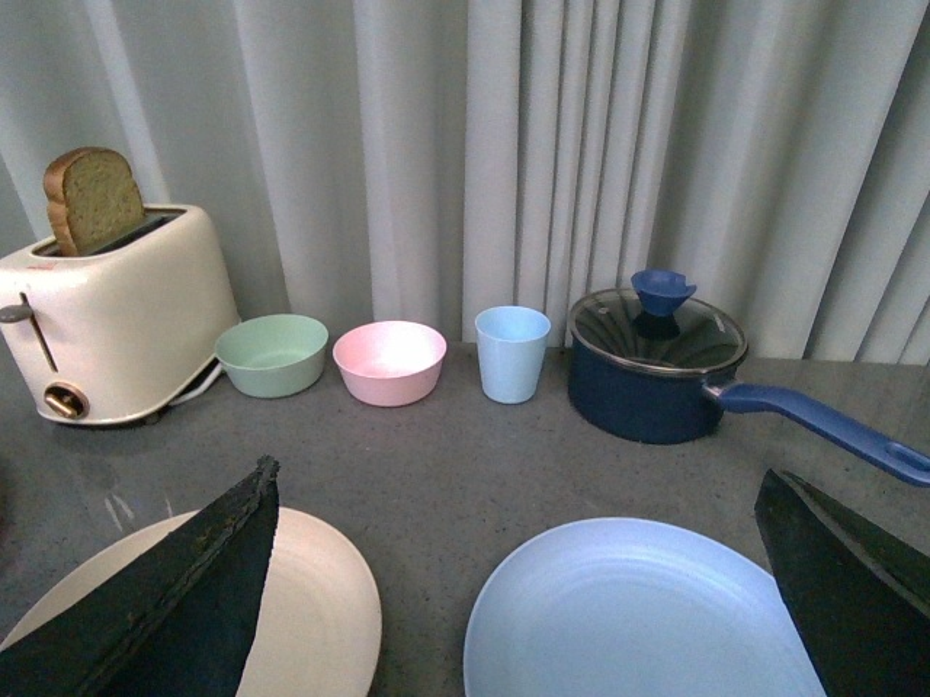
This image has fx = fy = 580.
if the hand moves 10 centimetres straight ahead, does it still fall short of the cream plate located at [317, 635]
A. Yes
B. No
A

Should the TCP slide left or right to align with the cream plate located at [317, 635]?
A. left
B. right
A

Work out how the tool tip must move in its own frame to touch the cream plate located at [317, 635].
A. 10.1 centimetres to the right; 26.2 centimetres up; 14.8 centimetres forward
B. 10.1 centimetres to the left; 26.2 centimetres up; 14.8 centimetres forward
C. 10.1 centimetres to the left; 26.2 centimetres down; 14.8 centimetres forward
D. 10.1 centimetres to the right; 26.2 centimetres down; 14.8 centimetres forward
C

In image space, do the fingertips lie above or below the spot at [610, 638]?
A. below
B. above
B

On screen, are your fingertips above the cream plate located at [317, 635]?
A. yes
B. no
A

